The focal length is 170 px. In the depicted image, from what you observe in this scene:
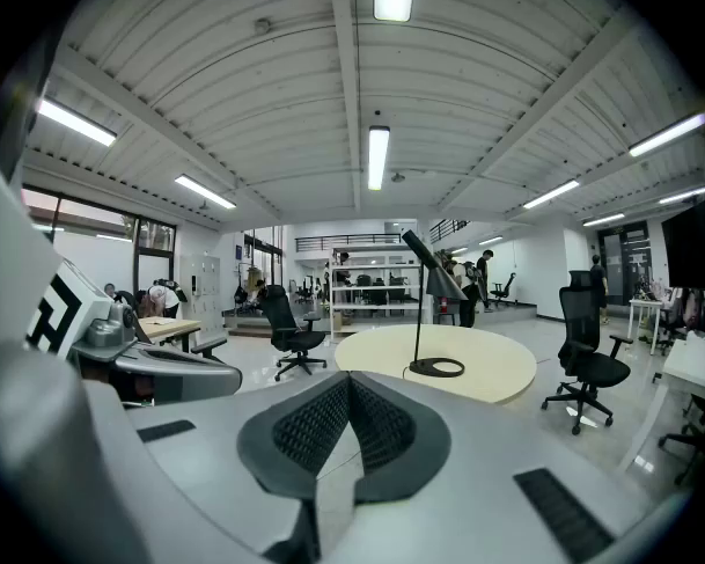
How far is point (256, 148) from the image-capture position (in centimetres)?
184.9

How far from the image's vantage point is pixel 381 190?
10.692ft

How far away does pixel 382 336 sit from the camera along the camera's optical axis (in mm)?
1113

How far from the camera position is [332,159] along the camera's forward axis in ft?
7.506

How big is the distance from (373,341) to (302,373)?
1.547 metres

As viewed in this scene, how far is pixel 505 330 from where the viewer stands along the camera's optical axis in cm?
322.7

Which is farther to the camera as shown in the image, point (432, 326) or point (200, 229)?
point (200, 229)

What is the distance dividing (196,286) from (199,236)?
58.89 inches

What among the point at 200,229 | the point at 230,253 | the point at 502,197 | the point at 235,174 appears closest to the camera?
the point at 235,174

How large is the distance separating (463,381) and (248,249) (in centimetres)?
655.8

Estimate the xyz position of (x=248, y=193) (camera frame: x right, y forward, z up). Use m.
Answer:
(-1.925, 2.787, 1.639)

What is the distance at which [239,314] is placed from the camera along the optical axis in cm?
452.5

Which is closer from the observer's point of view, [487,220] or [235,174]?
[235,174]

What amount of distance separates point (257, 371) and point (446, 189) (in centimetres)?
454.4

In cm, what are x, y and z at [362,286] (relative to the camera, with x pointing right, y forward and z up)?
(20.7, 350.6, -9.5)

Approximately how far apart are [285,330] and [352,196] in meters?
3.002

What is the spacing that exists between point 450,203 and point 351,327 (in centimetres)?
335.2

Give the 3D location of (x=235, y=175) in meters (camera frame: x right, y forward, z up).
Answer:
(-1.909, 2.315, 1.756)

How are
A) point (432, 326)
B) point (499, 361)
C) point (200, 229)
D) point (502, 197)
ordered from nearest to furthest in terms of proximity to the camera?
1. point (499, 361)
2. point (432, 326)
3. point (502, 197)
4. point (200, 229)

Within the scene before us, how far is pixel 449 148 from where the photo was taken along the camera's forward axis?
194.4cm

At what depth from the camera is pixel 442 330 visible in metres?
1.163

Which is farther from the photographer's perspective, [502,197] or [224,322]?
[224,322]

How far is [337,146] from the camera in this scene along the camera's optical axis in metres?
2.028
